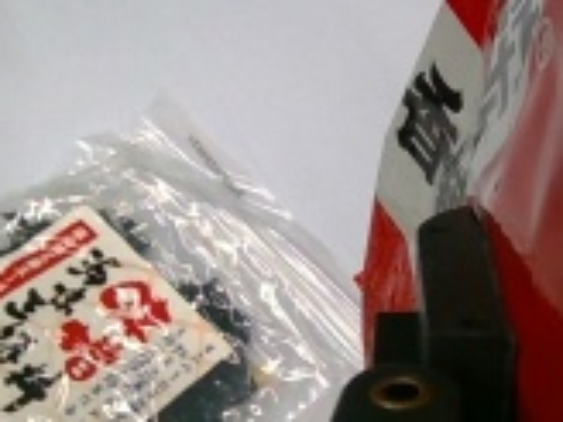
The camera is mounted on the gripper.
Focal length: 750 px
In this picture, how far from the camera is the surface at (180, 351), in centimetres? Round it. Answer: around 32 cm
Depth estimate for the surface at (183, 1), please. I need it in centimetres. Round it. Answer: around 49 cm
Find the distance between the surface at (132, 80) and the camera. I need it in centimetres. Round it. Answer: around 45 cm
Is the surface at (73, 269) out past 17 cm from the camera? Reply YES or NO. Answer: YES
